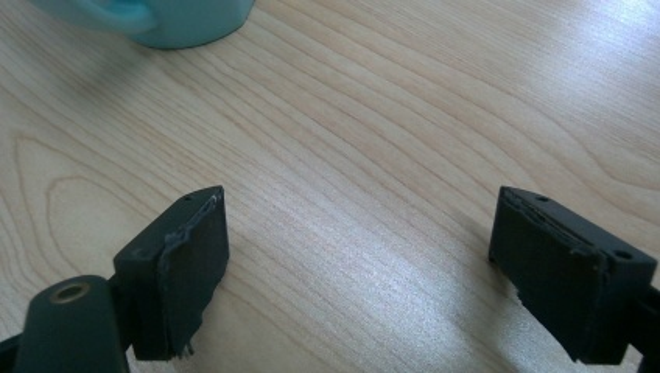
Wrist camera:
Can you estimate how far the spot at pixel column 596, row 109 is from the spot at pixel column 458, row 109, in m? roughly 0.054 metres
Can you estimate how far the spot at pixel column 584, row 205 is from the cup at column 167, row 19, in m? roughly 0.168 metres
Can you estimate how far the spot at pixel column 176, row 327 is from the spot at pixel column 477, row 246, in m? roughly 0.085 metres
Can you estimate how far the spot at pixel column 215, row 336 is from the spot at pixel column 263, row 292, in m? roughly 0.017 metres
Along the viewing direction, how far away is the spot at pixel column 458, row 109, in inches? Roughly 5.1 inches from the viewpoint.
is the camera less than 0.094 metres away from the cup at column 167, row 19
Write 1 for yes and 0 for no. 0
